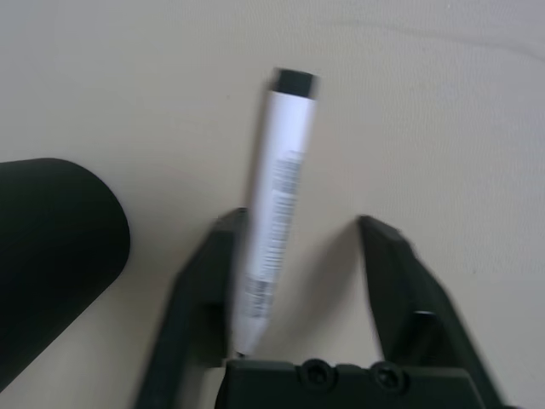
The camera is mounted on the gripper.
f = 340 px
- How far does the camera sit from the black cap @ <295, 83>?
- 108 mm
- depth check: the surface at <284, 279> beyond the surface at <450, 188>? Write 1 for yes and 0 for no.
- 1
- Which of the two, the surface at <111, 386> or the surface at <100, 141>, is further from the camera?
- the surface at <111, 386>
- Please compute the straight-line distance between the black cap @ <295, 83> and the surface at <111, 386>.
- 171 mm
